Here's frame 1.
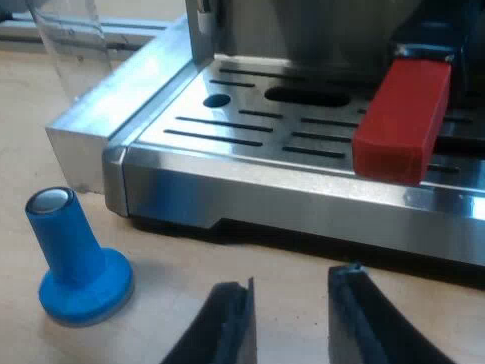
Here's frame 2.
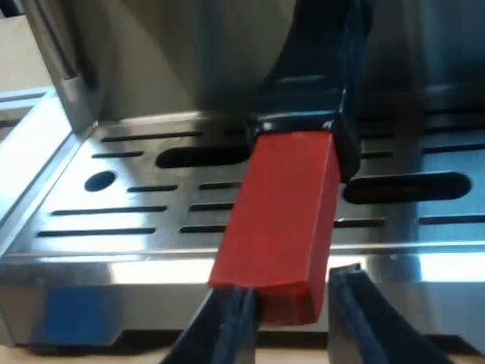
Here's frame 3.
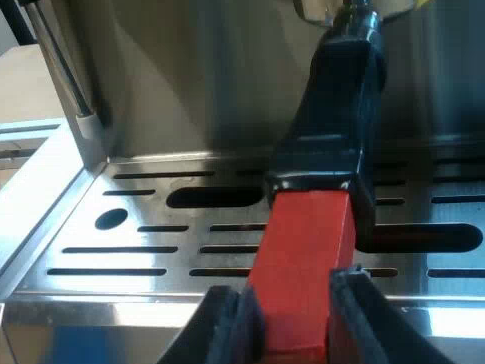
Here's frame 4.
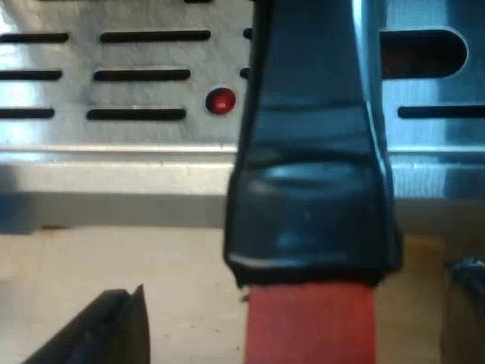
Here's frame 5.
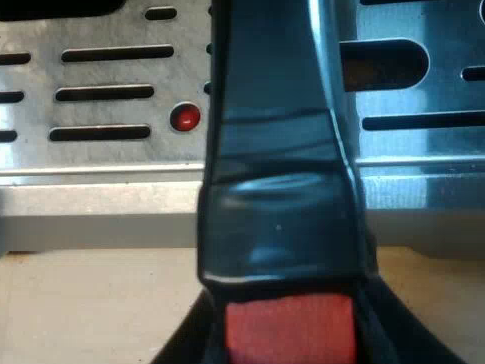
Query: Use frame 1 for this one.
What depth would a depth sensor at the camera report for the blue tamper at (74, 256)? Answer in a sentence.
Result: Looking through the camera, the blue tamper at (74, 256) is about 12.7 inches away.
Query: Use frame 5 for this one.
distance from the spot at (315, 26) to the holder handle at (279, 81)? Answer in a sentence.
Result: The spot at (315, 26) and the holder handle at (279, 81) sit about 0.4 inches from each other.
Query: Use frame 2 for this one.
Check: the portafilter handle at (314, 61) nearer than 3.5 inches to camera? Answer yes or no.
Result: No
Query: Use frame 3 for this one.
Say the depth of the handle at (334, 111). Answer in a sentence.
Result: The distance from the camera to the handle at (334, 111) is 6.7 inches.
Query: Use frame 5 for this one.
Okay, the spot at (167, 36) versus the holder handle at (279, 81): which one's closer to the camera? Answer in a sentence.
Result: Between the spot at (167, 36) and the holder handle at (279, 81), the lens is nearest to the holder handle at (279, 81).
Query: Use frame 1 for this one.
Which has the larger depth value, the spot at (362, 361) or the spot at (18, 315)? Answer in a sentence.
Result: When the spot at (362, 361) and the spot at (18, 315) are compared by camera distance, the farther is the spot at (18, 315).
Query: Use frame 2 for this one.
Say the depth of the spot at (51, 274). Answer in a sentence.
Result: The spot at (51, 274) appears at a camera distance of 11.6 inches.
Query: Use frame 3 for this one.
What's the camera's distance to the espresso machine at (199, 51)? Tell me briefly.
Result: The espresso machine at (199, 51) sits 13.1 inches from the camera.
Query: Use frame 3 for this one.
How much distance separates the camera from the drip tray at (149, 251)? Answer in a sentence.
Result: The drip tray at (149, 251) appears at a camera distance of 12.3 inches.
